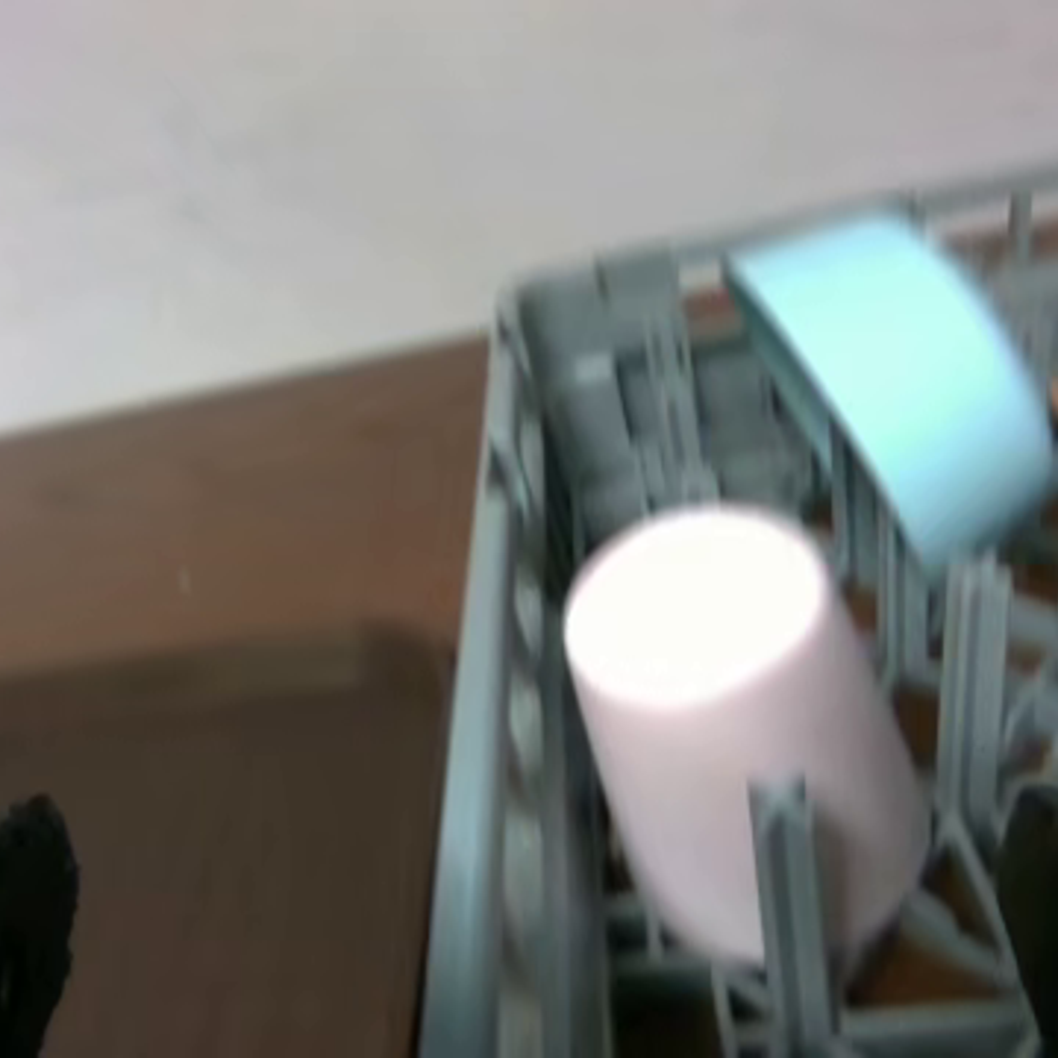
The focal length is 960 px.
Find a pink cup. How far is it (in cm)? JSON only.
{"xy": [730, 695], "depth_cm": 18.0}
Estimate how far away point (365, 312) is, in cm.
60.4
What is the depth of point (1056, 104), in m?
0.520
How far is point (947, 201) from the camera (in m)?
0.363
